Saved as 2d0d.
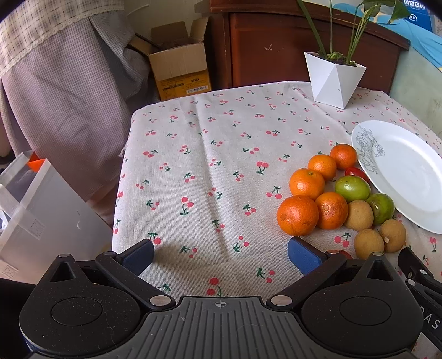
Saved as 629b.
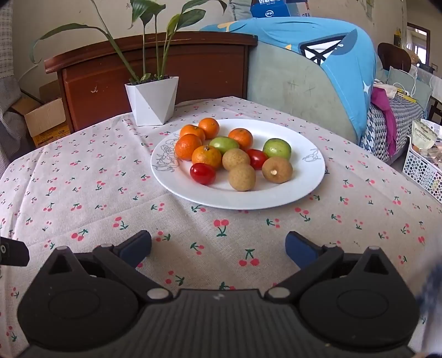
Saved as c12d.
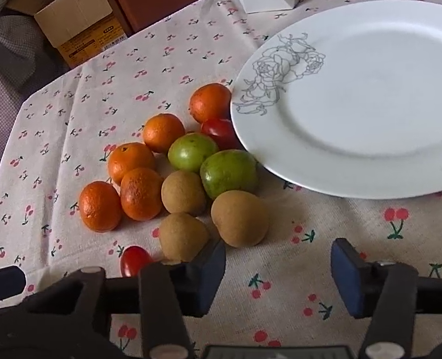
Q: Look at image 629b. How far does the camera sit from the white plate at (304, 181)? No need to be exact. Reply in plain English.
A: Depth: 19 cm.
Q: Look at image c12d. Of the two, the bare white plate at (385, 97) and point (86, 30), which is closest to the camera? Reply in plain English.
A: The nearer one is the bare white plate at (385, 97).
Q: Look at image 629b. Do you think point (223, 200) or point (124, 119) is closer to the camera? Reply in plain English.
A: Should be point (223, 200).
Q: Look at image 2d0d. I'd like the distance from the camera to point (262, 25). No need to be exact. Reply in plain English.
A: Depth: 26 cm.
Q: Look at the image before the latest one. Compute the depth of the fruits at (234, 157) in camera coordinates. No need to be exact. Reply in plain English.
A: 20 cm.
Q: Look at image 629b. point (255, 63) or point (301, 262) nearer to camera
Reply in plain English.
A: Point (301, 262) sits closer.
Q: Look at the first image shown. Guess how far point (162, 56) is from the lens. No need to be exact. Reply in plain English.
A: Depth: 38 cm.
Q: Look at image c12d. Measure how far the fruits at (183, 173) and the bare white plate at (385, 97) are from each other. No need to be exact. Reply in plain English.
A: Approximately 14 cm.
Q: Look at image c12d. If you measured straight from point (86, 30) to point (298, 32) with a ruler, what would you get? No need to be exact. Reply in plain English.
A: Somewhere around 41 cm.
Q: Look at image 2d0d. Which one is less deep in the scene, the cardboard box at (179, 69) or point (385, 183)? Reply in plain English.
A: Closer: point (385, 183)
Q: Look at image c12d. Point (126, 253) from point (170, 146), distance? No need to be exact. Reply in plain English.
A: 8 cm or so.
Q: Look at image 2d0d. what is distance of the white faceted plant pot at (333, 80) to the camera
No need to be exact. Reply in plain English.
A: Looks like 26 cm.
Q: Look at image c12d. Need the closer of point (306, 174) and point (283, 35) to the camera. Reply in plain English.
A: Point (306, 174) is closer.
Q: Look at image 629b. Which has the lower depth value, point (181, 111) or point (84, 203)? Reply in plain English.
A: Should be point (84, 203).
